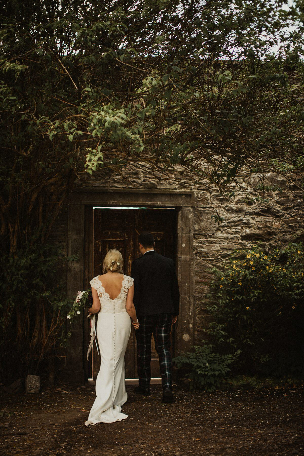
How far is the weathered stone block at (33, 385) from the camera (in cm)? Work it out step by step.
Endpoints: (32, 375), (32, 393)
True size ≈ 20.8 cm
Size in the image = 393 − 375 = 18 px
Focal length ≈ 440 px
Depth = focal length × true size / size in the image = 440 × 20.8 / 18 = 508.4 cm
